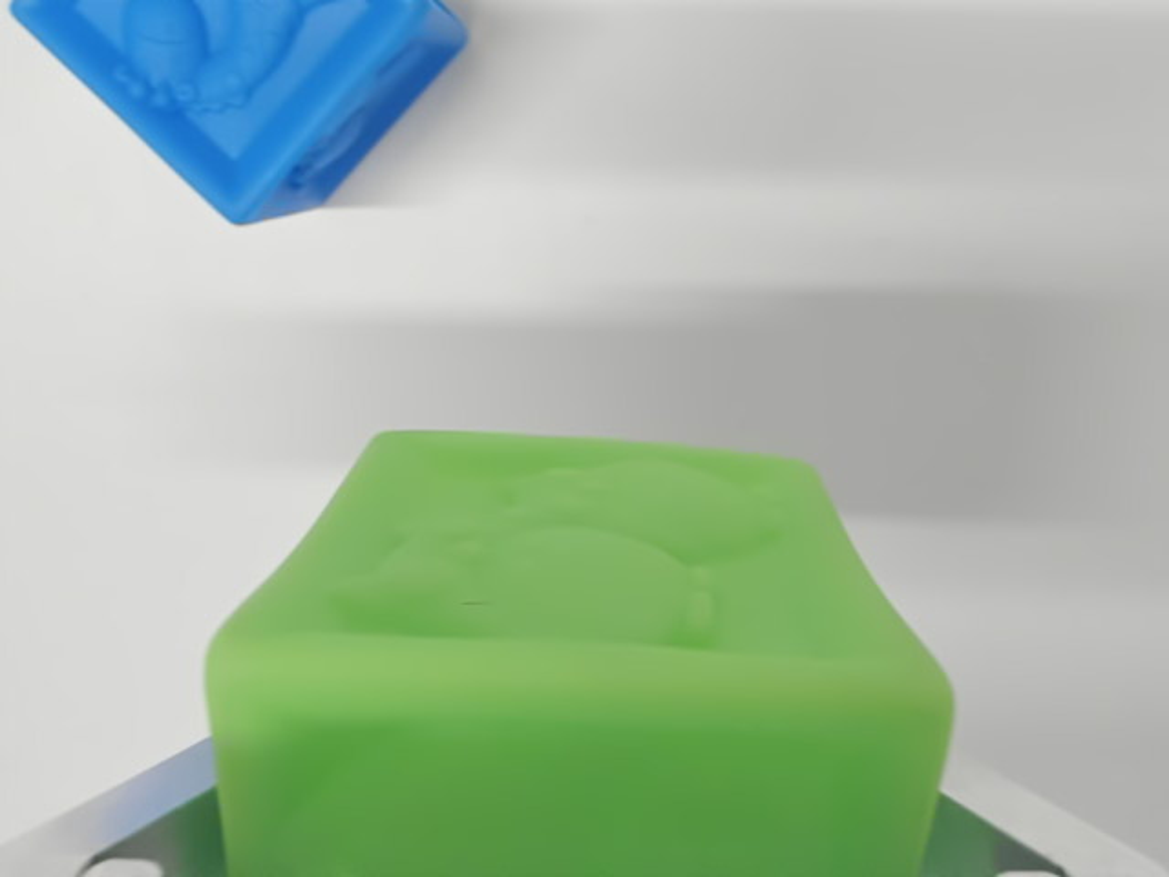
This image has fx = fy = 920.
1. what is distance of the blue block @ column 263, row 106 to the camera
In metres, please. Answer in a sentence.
In camera coordinates, the blue block @ column 263, row 106 has a depth of 0.168 m.
